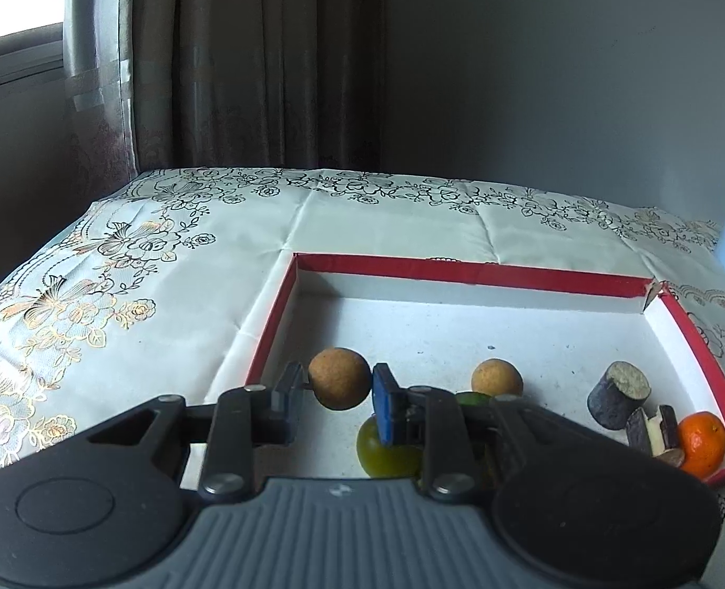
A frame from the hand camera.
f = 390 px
Where along the depth axis is the spot at pixel x=425, y=186, counting from the camera? Report lengths in cm. Leave out the unit.
49.8

is the round brown longan @ x=339, y=377 nearer to camera compared to the spot at pixel x=147, y=20
Yes or no?
yes

what depth is the red-walled tray @ x=461, y=272 at
Report lengths in cm. Leave out the unit.
27.9

What distance separates the spot at pixel x=308, y=419 from the camera? Report lengths in cm. Leave out the unit.
20.0

How far away from the viewer does the spot at pixel x=656, y=304 sit? Report lengths in cm. Leave out the unit.
27.3

Report the depth value at the spot at pixel x=229, y=472. Report lengths in cm. Leave out the unit.
6.5

